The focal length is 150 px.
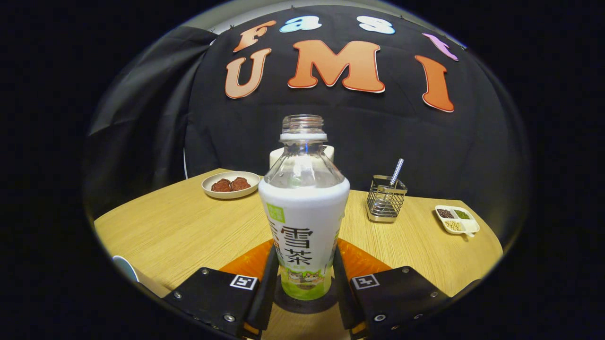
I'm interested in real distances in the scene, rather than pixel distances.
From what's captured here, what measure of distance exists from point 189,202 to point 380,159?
55.6 centimetres

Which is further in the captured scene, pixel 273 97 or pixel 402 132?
pixel 273 97

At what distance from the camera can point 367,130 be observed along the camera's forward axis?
41.7 centimetres

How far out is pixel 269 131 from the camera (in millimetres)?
535

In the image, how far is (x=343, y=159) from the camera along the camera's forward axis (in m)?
0.473

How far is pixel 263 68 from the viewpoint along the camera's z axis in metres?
0.448

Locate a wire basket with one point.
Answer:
(386, 204)

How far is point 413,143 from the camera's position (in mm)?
381

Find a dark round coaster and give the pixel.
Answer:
(302, 304)

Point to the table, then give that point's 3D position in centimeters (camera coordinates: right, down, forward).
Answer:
(189,226), at (-23.1, 11.5, 22.5)

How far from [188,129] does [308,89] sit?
786 mm

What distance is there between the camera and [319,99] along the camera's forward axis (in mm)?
429

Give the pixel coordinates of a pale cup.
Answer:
[276,157]

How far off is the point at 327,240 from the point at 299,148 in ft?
0.225

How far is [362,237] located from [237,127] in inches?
24.96

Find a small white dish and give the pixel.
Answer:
(458,220)

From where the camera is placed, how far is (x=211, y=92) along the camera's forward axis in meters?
0.578

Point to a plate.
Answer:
[231,184]

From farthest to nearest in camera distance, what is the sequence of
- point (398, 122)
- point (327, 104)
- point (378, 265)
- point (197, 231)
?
point (327, 104) → point (398, 122) → point (197, 231) → point (378, 265)

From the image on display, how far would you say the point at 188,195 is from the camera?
33.9 cm

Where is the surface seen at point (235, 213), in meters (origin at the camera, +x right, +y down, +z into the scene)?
(-0.141, 0.085, 0.278)

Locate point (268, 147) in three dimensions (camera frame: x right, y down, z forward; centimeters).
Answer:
(-14.4, -12.5, 56.0)

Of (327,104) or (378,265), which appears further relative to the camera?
(327,104)
